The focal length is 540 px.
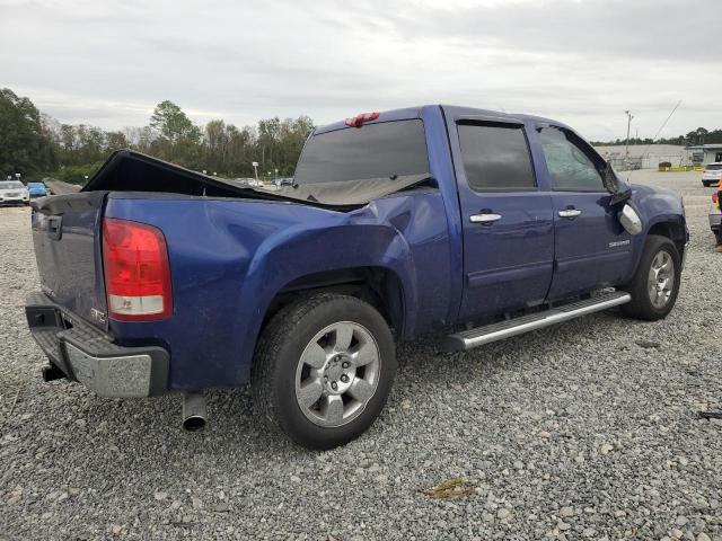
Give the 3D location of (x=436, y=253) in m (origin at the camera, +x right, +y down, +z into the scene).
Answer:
(0.44, -0.10, 3.18)

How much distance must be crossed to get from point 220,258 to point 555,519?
6.03ft

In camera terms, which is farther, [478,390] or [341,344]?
[478,390]

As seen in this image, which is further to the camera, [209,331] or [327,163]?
[327,163]

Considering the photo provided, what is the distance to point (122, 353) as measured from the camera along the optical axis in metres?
2.28

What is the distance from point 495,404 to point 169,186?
2327mm

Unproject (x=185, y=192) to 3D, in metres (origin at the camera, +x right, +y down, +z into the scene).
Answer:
(-0.89, -0.40, 2.75)

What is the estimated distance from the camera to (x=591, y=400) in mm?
3428

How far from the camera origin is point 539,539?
2201 millimetres

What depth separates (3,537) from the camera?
2.26m

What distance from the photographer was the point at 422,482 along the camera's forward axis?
2.60m

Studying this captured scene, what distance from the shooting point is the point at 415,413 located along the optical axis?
3.32 metres

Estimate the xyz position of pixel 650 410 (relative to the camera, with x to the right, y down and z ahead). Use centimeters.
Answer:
(175, 85, 327)

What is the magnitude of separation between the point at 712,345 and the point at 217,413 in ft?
12.9

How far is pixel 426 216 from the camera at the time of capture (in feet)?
10.4

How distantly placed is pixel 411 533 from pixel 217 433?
1.35 meters

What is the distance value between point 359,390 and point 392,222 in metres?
0.94

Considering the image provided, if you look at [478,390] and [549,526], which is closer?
[549,526]

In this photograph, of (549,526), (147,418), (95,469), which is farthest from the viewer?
(147,418)

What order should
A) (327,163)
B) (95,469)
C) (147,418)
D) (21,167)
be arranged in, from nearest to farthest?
(95,469)
(147,418)
(327,163)
(21,167)

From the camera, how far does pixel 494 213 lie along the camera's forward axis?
349 cm

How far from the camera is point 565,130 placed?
173 inches

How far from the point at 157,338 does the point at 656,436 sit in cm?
265
